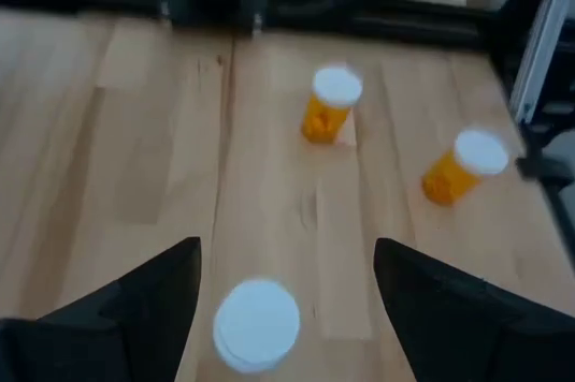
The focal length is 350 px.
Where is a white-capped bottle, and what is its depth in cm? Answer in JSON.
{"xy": [257, 323], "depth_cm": 18.4}
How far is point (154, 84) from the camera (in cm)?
37.6
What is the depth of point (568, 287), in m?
0.32
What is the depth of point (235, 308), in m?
0.19
